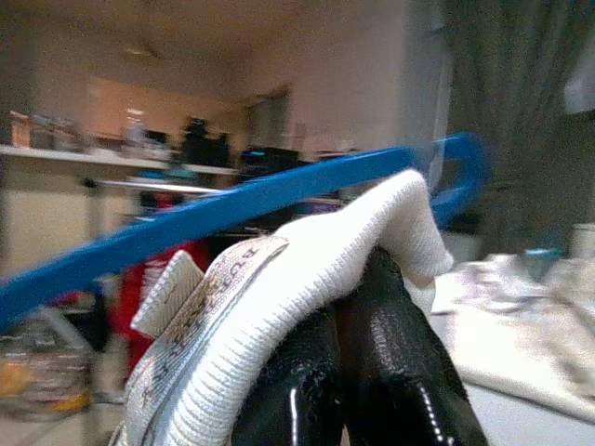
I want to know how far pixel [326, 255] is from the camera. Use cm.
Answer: 6.5
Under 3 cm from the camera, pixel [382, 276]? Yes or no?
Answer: no
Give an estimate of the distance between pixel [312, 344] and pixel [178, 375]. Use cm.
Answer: 2.4
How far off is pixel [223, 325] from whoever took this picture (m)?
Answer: 0.062
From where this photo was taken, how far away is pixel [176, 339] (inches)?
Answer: 2.9
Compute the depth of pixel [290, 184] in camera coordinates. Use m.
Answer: 0.085
